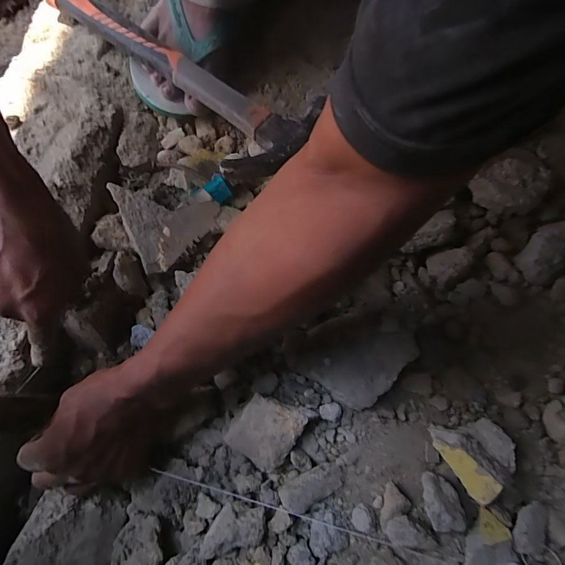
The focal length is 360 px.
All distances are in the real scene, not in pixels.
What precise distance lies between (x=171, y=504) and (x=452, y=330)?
0.306m

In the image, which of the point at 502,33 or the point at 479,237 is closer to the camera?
the point at 502,33

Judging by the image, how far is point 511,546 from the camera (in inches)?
11.21

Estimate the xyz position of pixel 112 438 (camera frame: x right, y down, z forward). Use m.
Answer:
(-0.134, 0.123, 0.285)

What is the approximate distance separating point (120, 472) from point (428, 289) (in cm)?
33.1

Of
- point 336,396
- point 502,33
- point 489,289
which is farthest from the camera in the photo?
point 489,289

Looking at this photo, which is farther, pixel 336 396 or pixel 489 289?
pixel 489 289

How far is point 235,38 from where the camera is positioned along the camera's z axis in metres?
0.397

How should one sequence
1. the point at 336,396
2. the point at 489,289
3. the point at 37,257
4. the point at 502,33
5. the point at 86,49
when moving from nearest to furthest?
the point at 502,33, the point at 37,257, the point at 336,396, the point at 489,289, the point at 86,49

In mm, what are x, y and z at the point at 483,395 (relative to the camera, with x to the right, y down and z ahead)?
(179, 101, 324)

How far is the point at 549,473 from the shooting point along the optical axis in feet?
1.012

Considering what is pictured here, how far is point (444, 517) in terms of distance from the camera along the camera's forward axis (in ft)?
0.894

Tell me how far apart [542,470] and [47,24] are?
2.174ft

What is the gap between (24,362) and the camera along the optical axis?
33.5 cm

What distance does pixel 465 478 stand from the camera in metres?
0.285

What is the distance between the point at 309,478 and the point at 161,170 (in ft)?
1.136

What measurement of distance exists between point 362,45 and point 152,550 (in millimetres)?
376

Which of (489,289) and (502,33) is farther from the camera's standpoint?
(489,289)

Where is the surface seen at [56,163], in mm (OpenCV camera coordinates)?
(-226, -119, 362)

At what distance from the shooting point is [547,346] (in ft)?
1.107

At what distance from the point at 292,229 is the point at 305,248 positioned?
14 millimetres

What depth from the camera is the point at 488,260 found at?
1.244 ft

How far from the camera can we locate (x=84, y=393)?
0.286m
